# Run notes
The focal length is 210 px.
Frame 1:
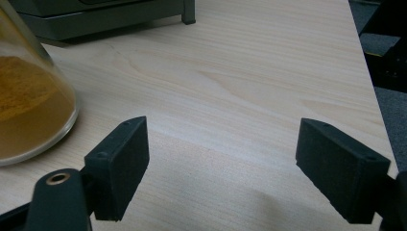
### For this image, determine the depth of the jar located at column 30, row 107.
about 95 millimetres

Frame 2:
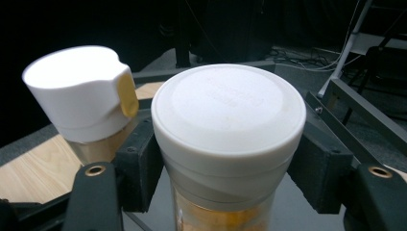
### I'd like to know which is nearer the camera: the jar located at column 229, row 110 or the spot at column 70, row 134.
the jar located at column 229, row 110

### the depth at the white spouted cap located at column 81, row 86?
about 106 millimetres

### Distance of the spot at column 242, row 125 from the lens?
about 66 millimetres

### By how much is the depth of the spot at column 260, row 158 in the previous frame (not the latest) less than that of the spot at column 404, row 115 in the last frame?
1445 millimetres

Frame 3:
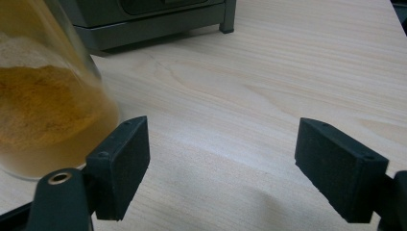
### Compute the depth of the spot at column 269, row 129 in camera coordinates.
about 124 millimetres

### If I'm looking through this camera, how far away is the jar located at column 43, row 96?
about 77 millimetres

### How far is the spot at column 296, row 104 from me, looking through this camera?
about 138 millimetres

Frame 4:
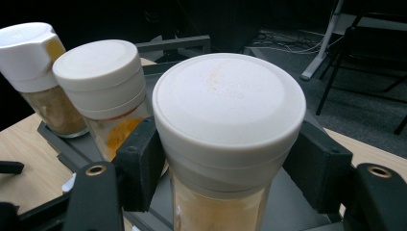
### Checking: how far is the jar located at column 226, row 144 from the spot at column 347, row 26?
about 2426 millimetres

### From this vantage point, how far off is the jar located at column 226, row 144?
about 60 millimetres

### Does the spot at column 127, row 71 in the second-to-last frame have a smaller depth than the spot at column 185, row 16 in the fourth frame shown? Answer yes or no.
yes

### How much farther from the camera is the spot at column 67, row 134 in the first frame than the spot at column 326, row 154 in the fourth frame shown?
46 millimetres

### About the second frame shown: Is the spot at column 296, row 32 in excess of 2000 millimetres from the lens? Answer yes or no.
yes

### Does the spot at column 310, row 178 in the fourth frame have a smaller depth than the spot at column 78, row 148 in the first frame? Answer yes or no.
yes

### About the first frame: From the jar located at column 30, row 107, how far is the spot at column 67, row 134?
about 25 millimetres

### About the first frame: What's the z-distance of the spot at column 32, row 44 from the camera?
about 95 millimetres

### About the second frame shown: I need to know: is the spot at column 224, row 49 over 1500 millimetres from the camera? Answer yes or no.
yes

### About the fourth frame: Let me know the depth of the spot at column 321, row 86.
about 1788 millimetres

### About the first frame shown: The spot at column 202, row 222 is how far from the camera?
about 89 millimetres

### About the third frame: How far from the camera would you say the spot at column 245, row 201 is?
about 95 millimetres

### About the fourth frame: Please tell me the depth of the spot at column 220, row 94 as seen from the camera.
about 73 millimetres

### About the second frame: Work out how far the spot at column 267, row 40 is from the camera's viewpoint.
about 2389 millimetres

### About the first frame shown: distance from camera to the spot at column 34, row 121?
about 98 millimetres

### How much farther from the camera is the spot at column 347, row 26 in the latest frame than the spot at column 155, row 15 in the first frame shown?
1730 millimetres

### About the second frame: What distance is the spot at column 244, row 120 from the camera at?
about 67 millimetres

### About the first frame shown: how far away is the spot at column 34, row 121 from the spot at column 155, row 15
about 128 millimetres

